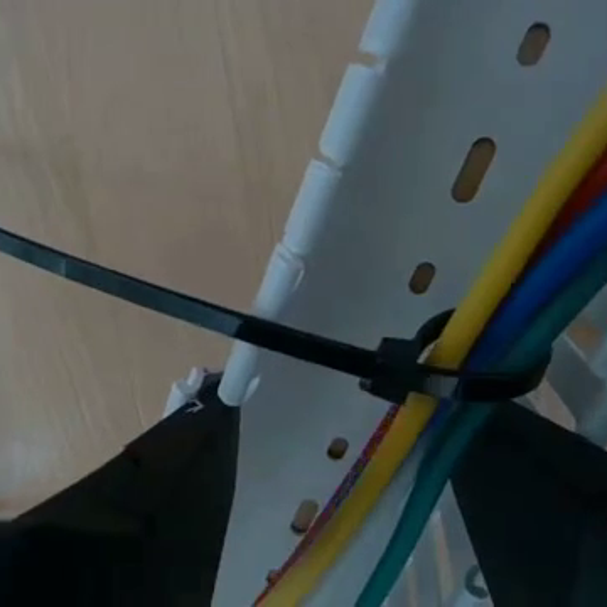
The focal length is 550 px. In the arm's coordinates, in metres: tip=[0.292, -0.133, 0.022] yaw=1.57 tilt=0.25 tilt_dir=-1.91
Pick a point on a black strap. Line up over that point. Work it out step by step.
Black strap: at (336, 354)
Going straight down, the gripper lands at: (353, 353)
Error right in the image: about 0.004 m
Error up in the image: about 0.019 m
Image right, in the arm's axes = (cos(yaw), sin(yaw)) = (cos(1.57), sin(1.57)) = (0.001, 1.000)
Image up, in the arm's axes = (-sin(yaw), cos(yaw)) = (-1.000, 0.001)
Move = error right * image right + error up * image up = 0.004 * (0.001, 1.000) + 0.019 * (-1.000, 0.001) = (-0.019, 0.004) m
Target = tip + move = (0.292, -0.133) + (-0.019, 0.004) = (0.273, -0.129) m
Distance to move = sqrt((-0.019)^2 + 0.004^2) = 0.019 m
Lined up before moving (within 0.02 m)? 0.019 < 0.02, so yes
